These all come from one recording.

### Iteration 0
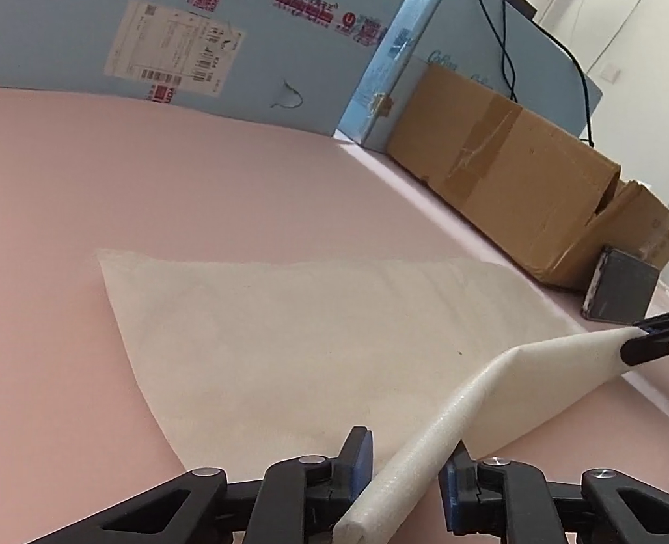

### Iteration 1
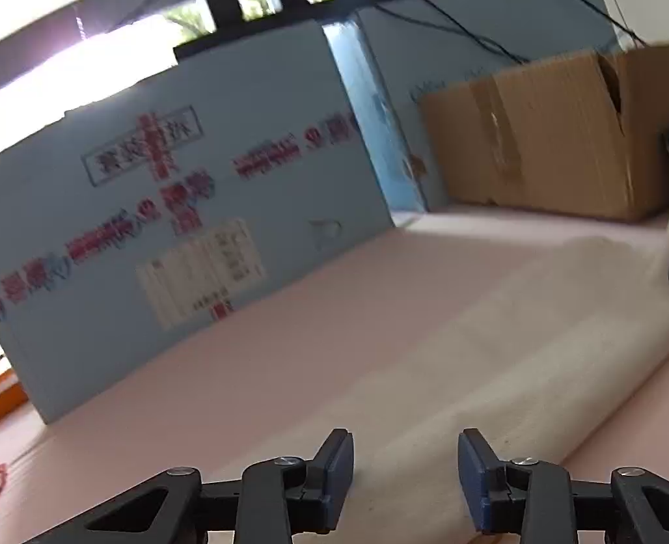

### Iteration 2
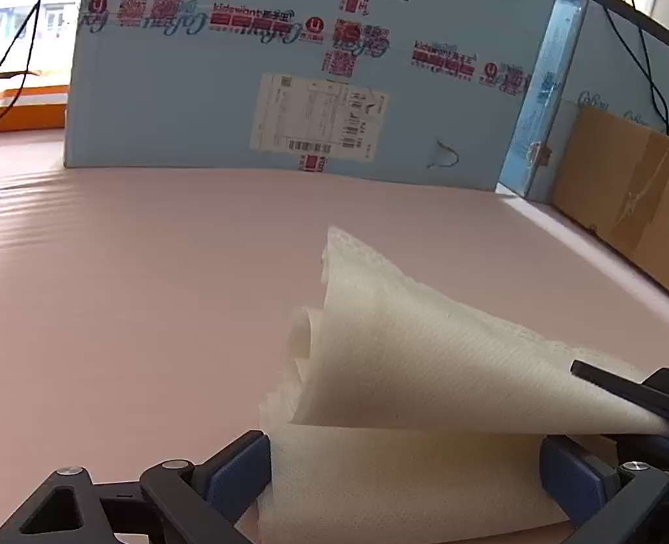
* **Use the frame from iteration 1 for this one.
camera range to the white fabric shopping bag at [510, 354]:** 23.2 cm
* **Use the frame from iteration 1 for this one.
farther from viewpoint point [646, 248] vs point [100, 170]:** point [100, 170]
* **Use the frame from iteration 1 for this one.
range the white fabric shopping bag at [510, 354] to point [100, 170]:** 43.1 cm
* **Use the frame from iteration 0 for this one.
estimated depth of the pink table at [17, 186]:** 22.2 cm
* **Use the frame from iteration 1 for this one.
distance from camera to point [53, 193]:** 44.0 cm
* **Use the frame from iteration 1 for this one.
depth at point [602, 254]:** 29.2 cm
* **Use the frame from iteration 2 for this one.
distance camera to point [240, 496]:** 10.7 cm
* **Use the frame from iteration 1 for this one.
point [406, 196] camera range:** 64.3 cm
